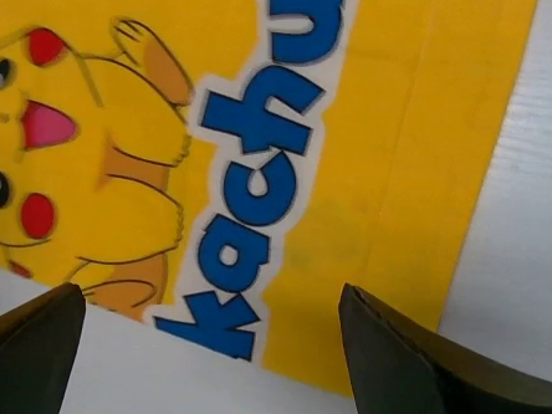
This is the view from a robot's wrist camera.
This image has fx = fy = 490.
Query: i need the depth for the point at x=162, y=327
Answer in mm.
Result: I'd estimate 321 mm.
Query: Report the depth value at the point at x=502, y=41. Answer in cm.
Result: 25.3 cm from the camera.
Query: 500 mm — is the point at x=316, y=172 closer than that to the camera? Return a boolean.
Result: true
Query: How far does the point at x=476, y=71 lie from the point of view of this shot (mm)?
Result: Estimated at 257 mm.
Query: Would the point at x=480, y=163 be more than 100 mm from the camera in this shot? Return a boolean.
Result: true
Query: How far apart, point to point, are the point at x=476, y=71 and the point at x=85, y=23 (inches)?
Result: Best guess: 9.5 in.
